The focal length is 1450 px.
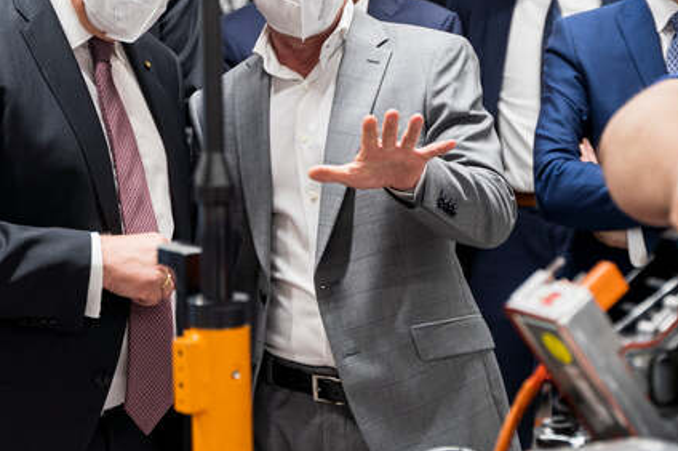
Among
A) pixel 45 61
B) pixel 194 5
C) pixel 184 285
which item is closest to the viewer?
pixel 184 285

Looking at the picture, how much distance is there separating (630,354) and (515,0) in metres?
2.68

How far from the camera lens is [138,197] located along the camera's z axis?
7.63 ft

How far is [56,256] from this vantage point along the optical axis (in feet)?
7.05

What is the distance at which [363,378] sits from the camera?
232 cm

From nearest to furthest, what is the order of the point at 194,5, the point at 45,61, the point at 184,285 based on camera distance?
1. the point at 184,285
2. the point at 45,61
3. the point at 194,5

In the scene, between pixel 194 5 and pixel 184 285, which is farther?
pixel 194 5

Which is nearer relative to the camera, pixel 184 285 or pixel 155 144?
pixel 184 285

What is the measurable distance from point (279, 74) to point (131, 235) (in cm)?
42

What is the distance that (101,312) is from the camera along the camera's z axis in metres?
2.26

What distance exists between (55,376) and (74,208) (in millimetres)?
254

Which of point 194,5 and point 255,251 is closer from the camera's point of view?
point 255,251

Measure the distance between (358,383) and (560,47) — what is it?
3.32ft

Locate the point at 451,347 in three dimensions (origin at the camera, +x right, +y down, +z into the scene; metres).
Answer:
(0.19, 0.20, 2.41)

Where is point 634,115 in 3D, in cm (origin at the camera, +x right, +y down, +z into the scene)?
(32, -12, 153)

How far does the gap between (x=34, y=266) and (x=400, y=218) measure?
0.60 m

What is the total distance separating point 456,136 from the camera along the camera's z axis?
2.43 metres

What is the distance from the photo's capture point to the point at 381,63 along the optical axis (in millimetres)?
2447

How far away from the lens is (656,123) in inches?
58.3

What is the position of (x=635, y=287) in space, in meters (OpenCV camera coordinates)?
(0.30, 0.06, 1.46)

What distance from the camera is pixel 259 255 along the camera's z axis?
7.78ft

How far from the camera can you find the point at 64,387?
88.6 inches

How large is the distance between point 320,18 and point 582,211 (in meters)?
0.70
